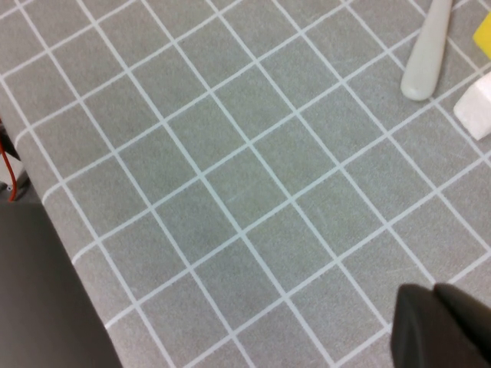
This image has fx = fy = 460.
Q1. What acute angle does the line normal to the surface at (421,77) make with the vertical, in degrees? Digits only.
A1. 4

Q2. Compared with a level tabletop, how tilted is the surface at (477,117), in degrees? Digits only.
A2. 88

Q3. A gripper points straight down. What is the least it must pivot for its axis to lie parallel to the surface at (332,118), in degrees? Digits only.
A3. 90

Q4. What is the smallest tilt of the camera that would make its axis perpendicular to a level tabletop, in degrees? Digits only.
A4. 17

